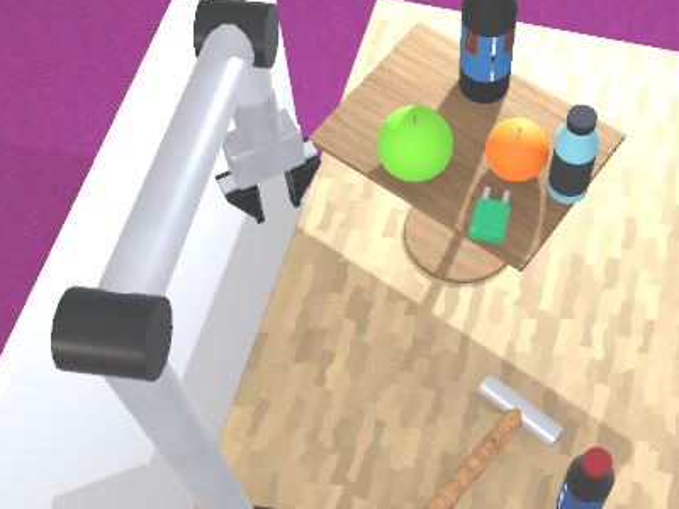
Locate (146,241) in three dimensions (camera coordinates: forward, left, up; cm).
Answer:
(69.9, 12.4, 0.8)

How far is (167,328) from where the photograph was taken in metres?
0.684

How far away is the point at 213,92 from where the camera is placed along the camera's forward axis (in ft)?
2.629

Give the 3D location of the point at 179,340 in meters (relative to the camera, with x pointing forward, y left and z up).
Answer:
(1.606, 0.238, -0.128)

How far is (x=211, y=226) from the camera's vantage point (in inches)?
64.55

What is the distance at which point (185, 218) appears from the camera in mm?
731

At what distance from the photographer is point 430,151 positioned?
3.693 feet

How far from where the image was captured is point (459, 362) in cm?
130.8

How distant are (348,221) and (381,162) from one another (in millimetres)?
230

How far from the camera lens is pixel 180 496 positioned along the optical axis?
1.781 metres

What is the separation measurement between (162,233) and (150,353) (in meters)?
0.091

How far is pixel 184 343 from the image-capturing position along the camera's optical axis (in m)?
1.632

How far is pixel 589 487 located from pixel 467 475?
0.547ft

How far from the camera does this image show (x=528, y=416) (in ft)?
4.065

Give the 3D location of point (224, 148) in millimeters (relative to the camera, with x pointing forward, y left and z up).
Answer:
(999, 106, 98)
